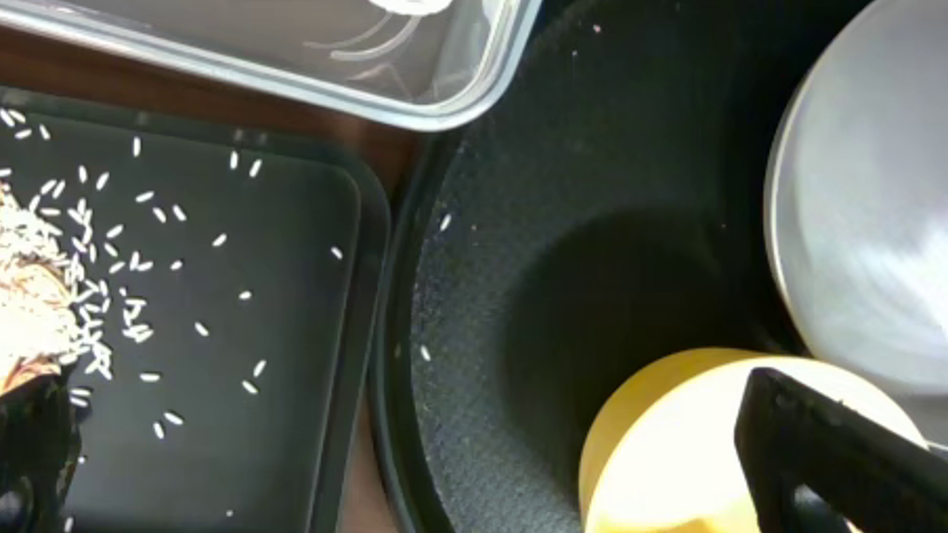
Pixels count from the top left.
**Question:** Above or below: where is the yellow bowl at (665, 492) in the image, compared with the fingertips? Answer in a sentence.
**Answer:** In the image, the yellow bowl at (665, 492) is below the fingertips.

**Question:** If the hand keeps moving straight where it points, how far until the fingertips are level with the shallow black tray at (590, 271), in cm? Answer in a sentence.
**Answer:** Looking down the gripper's axis, the fingertips are behind the shallow black tray at (590, 271) by 14.7 cm.

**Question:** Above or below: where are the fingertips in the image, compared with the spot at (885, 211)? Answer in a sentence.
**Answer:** The fingertips appear below the spot at (885, 211) in the image.

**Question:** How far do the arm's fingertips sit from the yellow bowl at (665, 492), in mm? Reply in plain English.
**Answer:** Straight-line range from the fingertips to the yellow bowl at (665, 492): 213 mm.

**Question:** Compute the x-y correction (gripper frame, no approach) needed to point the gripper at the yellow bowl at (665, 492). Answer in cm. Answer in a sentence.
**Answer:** To center the yellow bowl at (665, 492) on the tool axis, the gripper moves 9.8 cm right and 15.5 cm down.

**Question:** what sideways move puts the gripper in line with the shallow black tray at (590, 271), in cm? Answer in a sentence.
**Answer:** The side offset from the fingertips to the shallow black tray at (590, 271) works out to 6.9 cm right.

